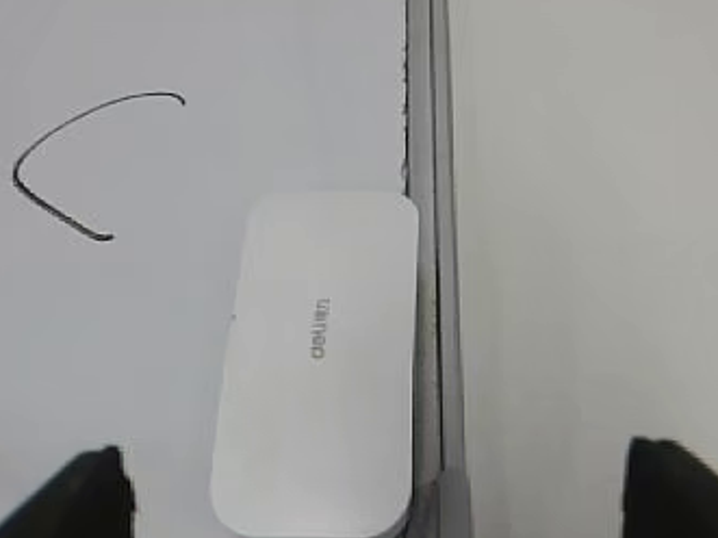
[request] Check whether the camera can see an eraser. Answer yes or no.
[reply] yes
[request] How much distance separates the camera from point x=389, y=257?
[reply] 14.7 in
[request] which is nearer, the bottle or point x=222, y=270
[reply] not in the image
